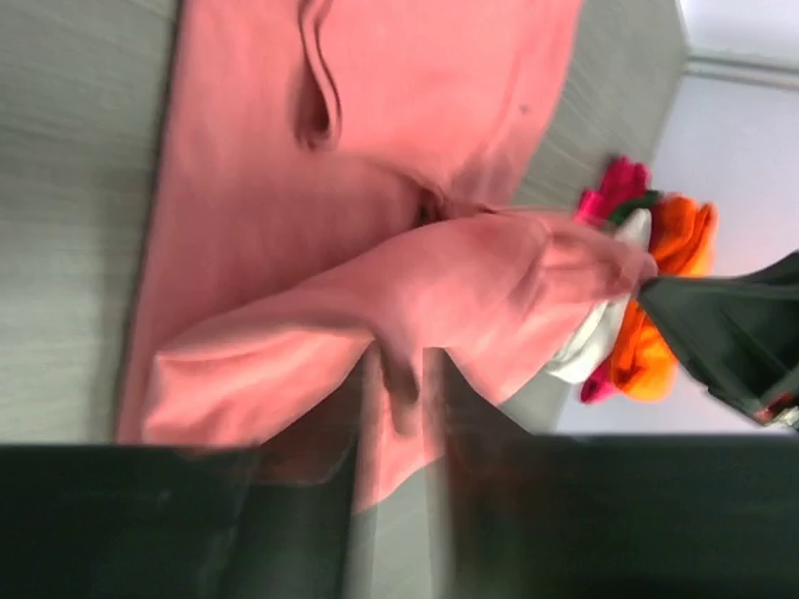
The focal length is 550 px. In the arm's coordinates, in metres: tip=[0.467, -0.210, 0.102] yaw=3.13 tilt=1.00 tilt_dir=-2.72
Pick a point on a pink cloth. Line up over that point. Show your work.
Pink cloth: pixel (363, 91)
Spot straight below the gripper: (210, 268)
Offset right in the picture ~ 0.069 m
Offset up in the picture ~ 0.050 m
Picture right, in the arm's axes = (cos(yaw), sin(yaw)) = (cos(3.13), sin(3.13)) = (-1.000, 0.012)
Picture up, in the arm's axes = (-sin(yaw), cos(yaw)) = (-0.012, -1.000)
Move = offset right * picture right + offset up * picture up = 0.069 * (-1.000, 0.012) + 0.050 * (-0.012, -1.000) = (-0.070, -0.049) m
Target = tip + move = (0.467, -0.210) + (-0.070, -0.049) = (0.397, -0.259) m
Distance to move = sqrt((-0.070)**2 + (-0.049)**2) = 0.085 m
Lined up already (within 0.02 m)? 0.085 >= 0.02, so no
